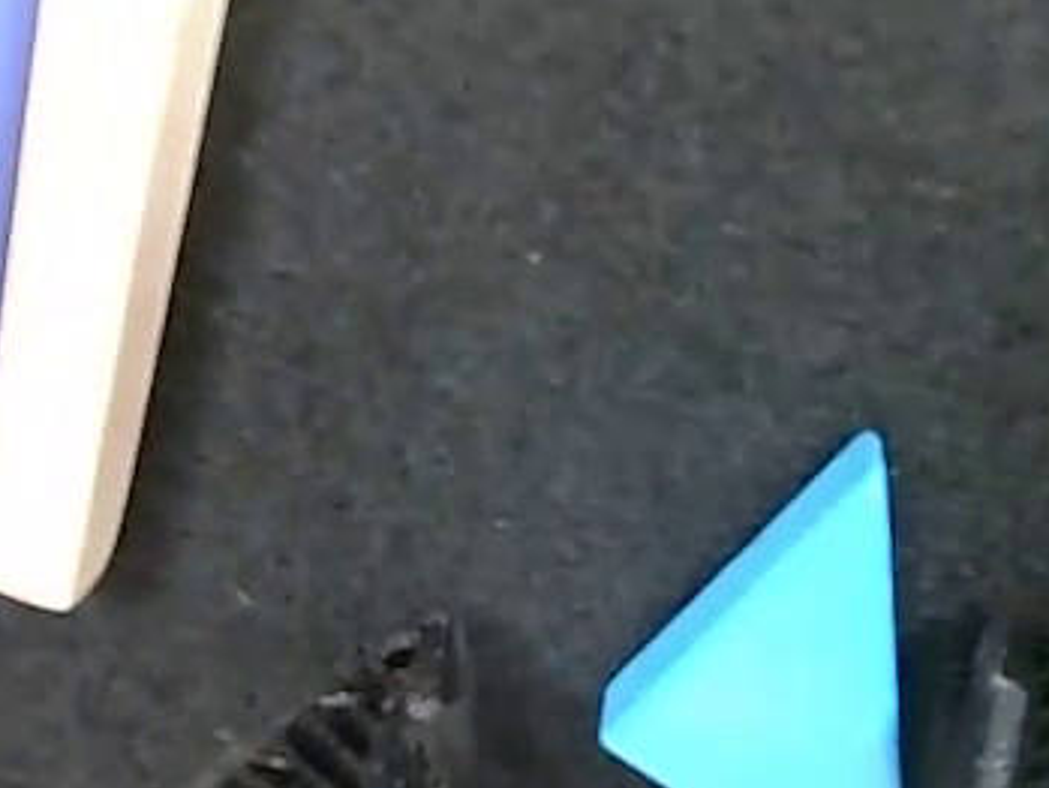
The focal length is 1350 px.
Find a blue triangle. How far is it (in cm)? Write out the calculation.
Position in the image: (758, 711)
Edge pixels: (609, 693), (895, 682)
Size in the image = √((895 - 609)² + (693 - 682)²) = 286 px
Actual size ≈ 2.4 cm
Distance from the camera = focal length · actual size / size in the image = 1350 · 2.4 / 286 = 11.3 cm
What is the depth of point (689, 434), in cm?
10.3
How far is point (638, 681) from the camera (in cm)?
11.2
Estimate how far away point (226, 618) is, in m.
0.119
